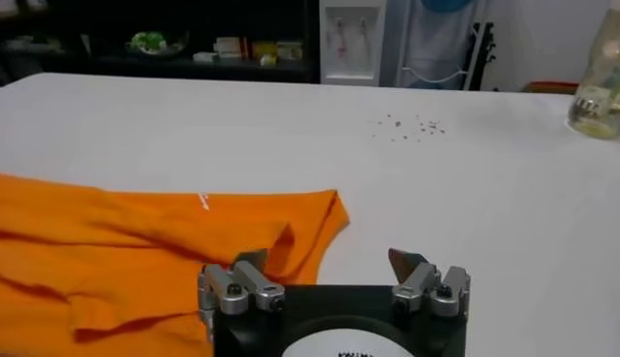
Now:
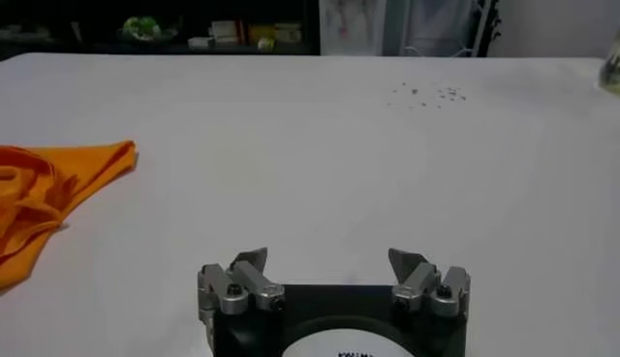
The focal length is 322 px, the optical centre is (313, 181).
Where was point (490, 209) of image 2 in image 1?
[455, 240]
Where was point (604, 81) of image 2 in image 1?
[572, 120]
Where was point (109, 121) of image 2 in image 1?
[118, 145]
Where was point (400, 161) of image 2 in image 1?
[380, 192]
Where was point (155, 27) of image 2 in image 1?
[162, 42]
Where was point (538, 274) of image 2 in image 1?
[489, 301]
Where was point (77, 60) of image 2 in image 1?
[89, 81]
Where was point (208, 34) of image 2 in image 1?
[213, 49]
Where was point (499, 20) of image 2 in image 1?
[493, 45]
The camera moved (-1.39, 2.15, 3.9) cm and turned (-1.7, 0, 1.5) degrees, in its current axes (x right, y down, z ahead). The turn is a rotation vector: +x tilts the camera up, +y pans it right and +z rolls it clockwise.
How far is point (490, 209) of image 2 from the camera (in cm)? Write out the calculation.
Same point in image 1: (455, 240)
Lens distortion: small
Corrected for the turn = (455, 240) rotated by (1.7, 0, -1.5) degrees = (456, 226)
Parallax in x = 456 − 490 = -34 px
Pixels from centre = 456 − 313 = 143 px
Depth = (focal length × move right − pixels from centre × move ahead) ÷ parallax = (322 × (-1.39) − 143 × 3.9) ÷ (-34) = (-447.58 − 557.7) ÷ (-34) = -1005.28 ÷ (-34) = 29.6 cm
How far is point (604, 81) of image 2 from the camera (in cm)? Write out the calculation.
Same point in image 1: (572, 120)
Lens distortion: small
Corrected for the turn = (572, 120) rotated by (1.7, 0, -1.5) degrees = (572, 103)
Parallax in x = 572 − 604 = -32 px
Pixels from centre = 572 − 313 = 259 px
Depth = (focal length × move right − pixels from centre × move ahead) ÷ parallax = (322 × (-1.39) − 259 × 3.9) ÷ (-32) = (-447.58 − 1010.1) ÷ (-32) = -1457.68 ÷ (-32) = 45.6 cm
